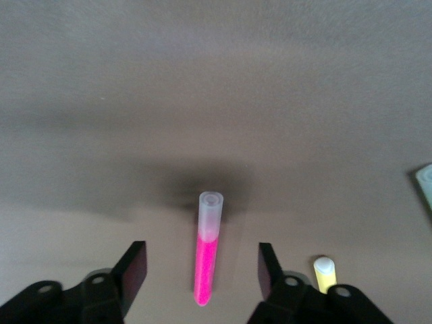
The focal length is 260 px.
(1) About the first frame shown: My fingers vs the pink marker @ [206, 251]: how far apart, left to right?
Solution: Right by 0.2 centimetres.
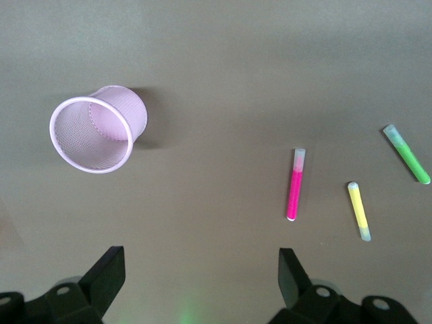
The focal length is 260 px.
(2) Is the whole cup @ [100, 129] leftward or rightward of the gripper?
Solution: Left.
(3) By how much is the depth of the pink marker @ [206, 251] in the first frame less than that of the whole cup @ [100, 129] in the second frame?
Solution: 18.6 centimetres.
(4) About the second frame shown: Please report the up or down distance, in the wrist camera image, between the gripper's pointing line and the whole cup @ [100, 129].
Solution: Up by 9.5 centimetres.
